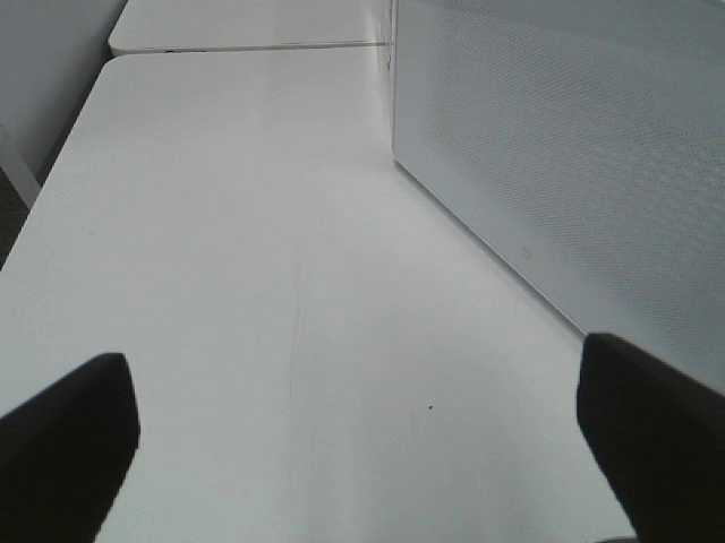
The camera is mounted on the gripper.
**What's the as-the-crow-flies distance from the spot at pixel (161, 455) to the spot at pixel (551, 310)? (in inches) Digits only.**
11.7

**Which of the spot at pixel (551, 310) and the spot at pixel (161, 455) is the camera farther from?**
spot at pixel (551, 310)

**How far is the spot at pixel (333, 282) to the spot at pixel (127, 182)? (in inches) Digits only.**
9.7

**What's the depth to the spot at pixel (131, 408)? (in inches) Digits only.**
4.7

